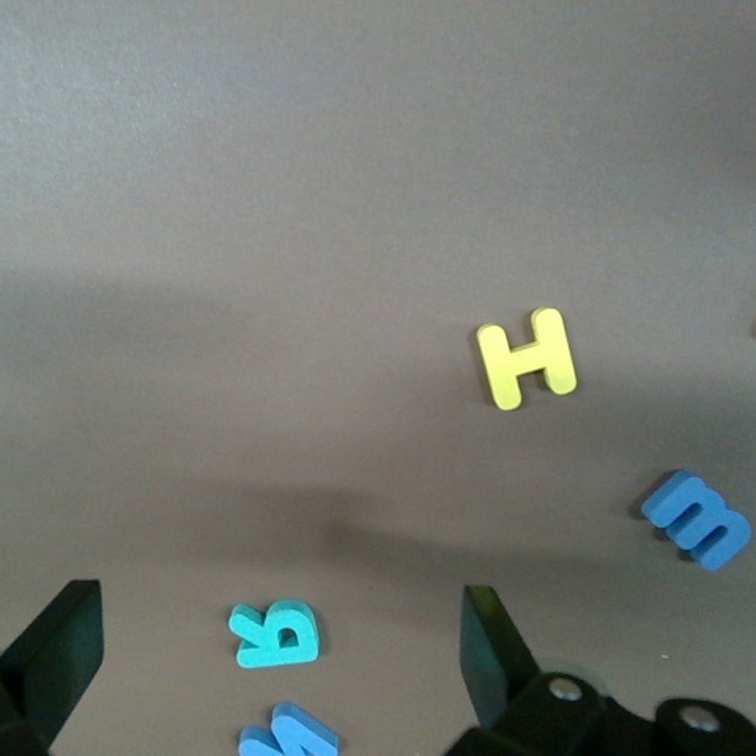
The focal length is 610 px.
Determine whether the teal letter is wider than 6.8 cm. Write 1 for yes and 0 for no. 0
Depth of the teal letter from the viewer? Depth: 24.8 cm.
